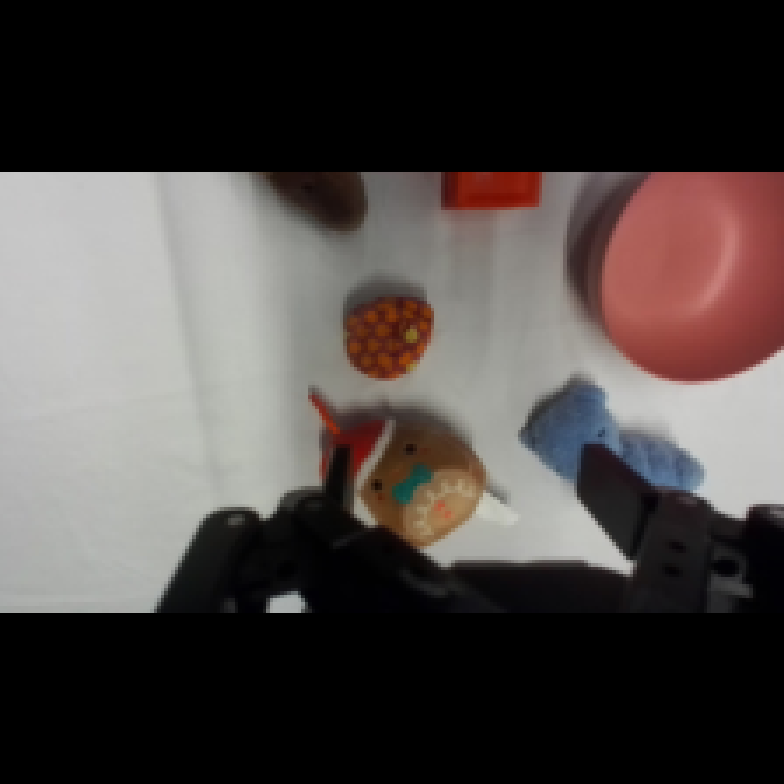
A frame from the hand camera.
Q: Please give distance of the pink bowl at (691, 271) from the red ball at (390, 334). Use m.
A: about 0.256 m
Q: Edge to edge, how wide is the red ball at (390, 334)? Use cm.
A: about 6.3 cm
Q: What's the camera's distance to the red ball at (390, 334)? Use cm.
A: about 31.1 cm
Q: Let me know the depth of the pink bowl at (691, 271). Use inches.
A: about 13.7 in
